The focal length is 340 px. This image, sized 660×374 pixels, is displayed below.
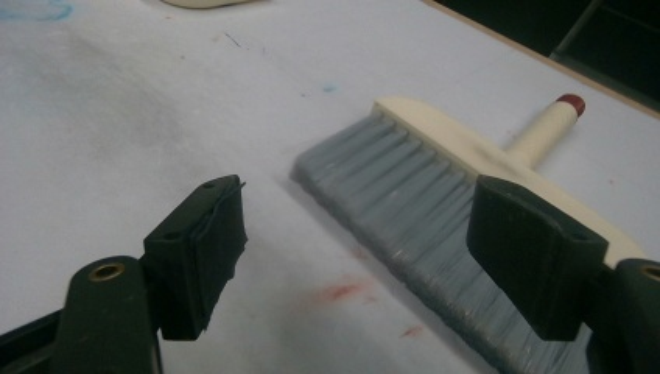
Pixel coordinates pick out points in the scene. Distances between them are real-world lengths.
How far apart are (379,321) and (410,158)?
8.4 cm

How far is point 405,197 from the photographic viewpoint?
0.158 meters

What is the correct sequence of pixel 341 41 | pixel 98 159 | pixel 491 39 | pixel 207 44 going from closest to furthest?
1. pixel 98 159
2. pixel 207 44
3. pixel 341 41
4. pixel 491 39

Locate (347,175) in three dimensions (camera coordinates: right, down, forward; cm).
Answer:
(0.9, -0.5, 15.9)

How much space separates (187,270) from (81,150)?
5.06 inches

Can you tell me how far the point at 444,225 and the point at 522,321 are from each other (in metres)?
0.047

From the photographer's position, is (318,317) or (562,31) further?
(562,31)

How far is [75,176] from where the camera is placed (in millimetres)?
145

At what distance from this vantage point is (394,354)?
124mm

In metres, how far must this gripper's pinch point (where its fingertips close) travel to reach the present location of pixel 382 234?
0.037

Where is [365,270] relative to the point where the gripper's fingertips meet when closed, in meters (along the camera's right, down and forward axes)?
(0.006, 0.029, 0.033)

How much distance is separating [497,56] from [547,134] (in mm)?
173

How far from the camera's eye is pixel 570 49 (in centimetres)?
135.1

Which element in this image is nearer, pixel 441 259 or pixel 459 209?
pixel 441 259

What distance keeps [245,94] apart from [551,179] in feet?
0.683

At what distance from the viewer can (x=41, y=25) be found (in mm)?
214

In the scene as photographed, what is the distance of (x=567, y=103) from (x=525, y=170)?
0.118m

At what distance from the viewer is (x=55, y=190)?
0.455ft

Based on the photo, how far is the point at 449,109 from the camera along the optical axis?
25.7cm

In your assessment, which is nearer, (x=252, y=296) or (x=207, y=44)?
(x=252, y=296)

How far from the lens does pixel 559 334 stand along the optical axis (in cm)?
7.1

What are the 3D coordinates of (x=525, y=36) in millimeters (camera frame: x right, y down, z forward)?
(874, -669, 1497)

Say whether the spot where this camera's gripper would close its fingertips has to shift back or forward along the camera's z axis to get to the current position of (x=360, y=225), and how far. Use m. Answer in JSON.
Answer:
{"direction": "forward", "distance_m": 0.034}

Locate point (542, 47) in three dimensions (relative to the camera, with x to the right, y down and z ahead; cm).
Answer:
(91.2, -59.5, 143.7)

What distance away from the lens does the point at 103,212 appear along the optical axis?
137 millimetres

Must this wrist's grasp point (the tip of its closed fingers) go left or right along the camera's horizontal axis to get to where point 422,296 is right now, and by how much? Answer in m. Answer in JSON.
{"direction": "right", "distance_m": 0.029}

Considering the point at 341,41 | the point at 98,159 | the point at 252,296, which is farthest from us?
the point at 341,41
